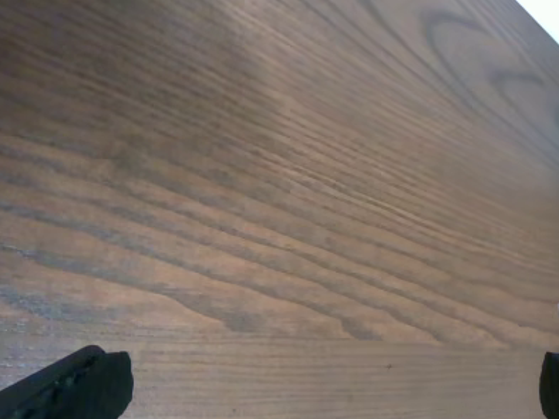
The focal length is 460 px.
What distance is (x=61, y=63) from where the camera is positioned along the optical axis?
0.209 meters

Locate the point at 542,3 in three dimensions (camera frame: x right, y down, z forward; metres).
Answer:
(0.277, -0.219, 0.455)

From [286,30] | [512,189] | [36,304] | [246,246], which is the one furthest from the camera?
[512,189]

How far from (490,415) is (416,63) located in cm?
30.0

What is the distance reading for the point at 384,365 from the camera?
0.304 metres

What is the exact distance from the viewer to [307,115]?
0.283 metres

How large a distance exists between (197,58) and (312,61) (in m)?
0.077

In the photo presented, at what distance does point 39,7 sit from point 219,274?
141 mm

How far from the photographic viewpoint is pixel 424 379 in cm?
32.6

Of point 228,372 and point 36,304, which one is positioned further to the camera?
point 228,372

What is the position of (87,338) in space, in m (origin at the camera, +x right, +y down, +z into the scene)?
(-0.080, 0.055, 0.206)

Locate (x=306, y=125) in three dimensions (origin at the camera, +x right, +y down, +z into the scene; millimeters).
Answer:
(17, -51, 281)

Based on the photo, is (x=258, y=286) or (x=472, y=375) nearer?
(x=258, y=286)

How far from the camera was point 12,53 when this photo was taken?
0.652 feet

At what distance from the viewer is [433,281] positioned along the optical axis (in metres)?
0.339

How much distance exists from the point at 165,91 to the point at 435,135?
0.216m

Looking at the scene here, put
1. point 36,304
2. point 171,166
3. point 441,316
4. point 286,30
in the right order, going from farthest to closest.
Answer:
point 441,316, point 286,30, point 171,166, point 36,304

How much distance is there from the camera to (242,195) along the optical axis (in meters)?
0.253

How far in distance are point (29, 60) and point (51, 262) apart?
3.27 inches

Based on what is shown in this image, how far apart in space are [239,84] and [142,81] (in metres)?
0.052

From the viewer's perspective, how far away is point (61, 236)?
0.668 ft

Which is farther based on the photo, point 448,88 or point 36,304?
point 448,88

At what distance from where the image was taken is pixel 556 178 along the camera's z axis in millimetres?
477
